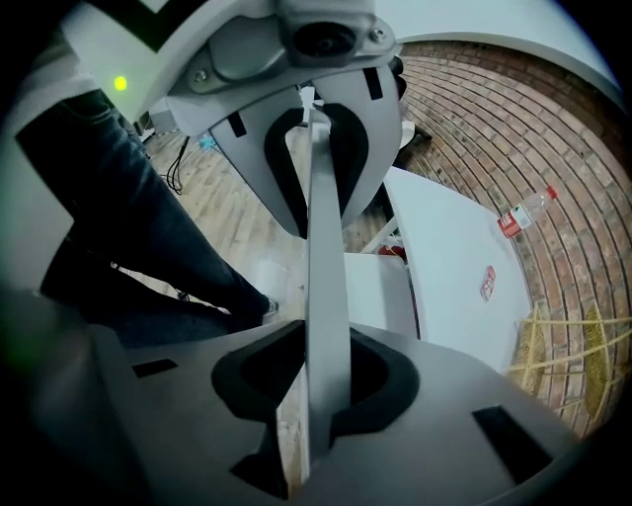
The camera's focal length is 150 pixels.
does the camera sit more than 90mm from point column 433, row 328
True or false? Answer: True.
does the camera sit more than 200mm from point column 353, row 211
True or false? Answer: False.
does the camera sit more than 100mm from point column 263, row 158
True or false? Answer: False.
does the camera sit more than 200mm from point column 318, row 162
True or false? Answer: False.
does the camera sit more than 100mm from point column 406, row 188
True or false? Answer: True.
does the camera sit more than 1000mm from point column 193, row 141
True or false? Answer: True.
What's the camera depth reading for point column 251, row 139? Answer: Roughly 65mm.
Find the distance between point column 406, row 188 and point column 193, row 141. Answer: About 2476mm, straight-line.
